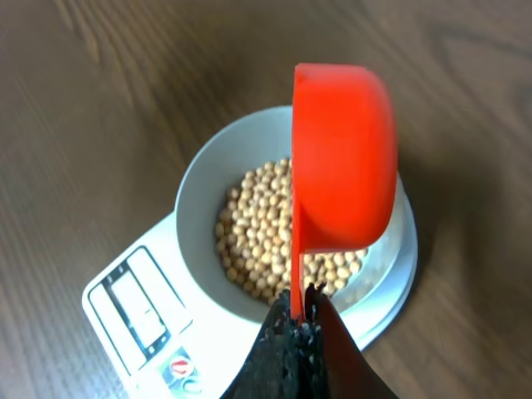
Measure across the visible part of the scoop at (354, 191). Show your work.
Actual size: about 2.8 cm
Opposite edges: (292, 191), (393, 192)
Apparent size = sqrt((393 - 292)^2 + (192 - 191)^2) = 101 px
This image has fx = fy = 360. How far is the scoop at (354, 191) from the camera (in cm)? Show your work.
Distance = focal length * actual size / apparent size = 360 * 2.8 / 101 = 10.0 cm
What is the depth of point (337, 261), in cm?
21.2
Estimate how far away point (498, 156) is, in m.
0.27
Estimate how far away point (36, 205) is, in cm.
30.4
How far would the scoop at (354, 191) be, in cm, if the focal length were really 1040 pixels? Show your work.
Distance = focal length * actual size / apparent size = 1040 * 2.8 / 101 = 28.8 cm
